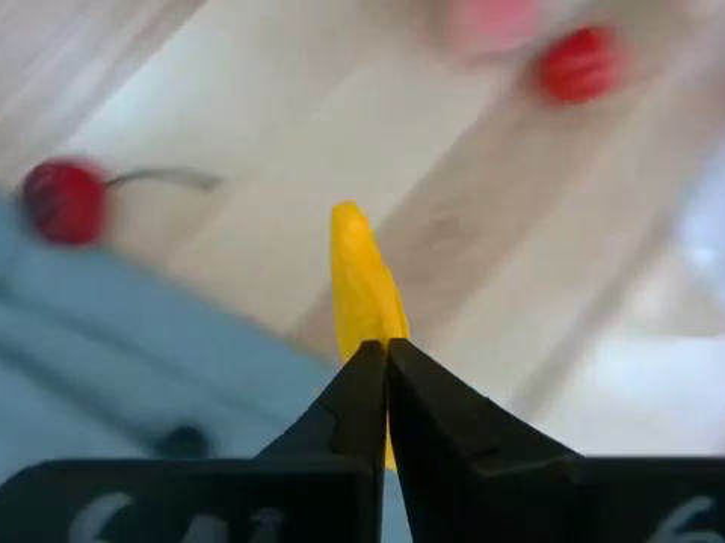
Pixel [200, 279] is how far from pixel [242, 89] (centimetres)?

Taking depth into account, pixel [242, 89] and pixel [200, 279] are 6.1 centimeters apart.

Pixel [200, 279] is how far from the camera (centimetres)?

The z-distance from the camera to pixel [200, 279] is 15.3 centimeters.

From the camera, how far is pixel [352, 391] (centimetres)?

From where the picture was taken, pixel [352, 391] is about 7.8 centimeters away.

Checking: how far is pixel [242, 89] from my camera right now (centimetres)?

The camera sees pixel [242, 89] at a depth of 15.0 centimeters.

